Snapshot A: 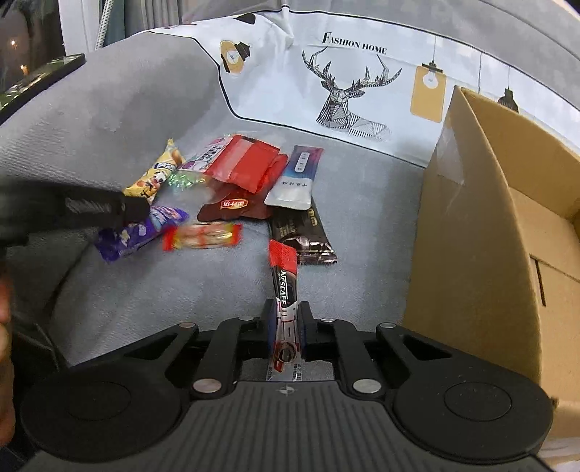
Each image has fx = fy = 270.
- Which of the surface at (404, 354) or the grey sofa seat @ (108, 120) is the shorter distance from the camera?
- The surface at (404, 354).
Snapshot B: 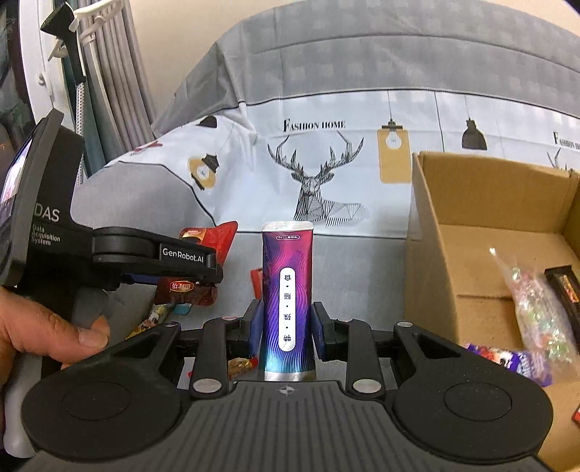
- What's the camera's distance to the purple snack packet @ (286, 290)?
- 4.7 inches.
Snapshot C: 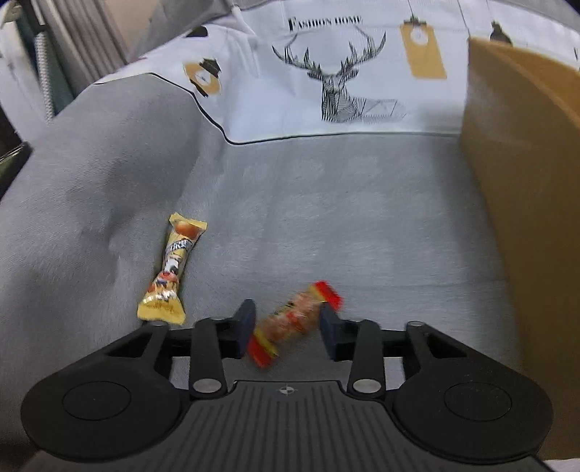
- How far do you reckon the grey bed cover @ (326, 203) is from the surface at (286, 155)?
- 3.8 inches.
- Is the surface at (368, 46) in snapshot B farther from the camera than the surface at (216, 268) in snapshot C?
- Yes.
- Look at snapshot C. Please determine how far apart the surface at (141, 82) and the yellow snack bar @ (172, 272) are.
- 8.2 inches.
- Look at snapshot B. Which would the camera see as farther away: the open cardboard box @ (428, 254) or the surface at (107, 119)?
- The surface at (107, 119).
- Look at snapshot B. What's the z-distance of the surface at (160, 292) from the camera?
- 9.6 inches.
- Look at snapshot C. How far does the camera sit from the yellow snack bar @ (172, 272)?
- 8.3 inches.
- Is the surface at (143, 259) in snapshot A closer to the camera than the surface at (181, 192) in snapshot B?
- Yes.
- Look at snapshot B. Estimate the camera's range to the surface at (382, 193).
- 17.5 inches.
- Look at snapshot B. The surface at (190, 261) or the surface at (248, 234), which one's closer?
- The surface at (190, 261).
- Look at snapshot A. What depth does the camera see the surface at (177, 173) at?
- 11.3 inches.
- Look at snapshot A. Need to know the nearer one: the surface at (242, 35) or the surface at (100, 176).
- The surface at (100, 176).
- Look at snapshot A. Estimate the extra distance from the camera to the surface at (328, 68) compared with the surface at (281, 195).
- 7.2 inches.
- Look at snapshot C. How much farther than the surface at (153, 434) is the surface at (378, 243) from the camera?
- 6.8 inches.
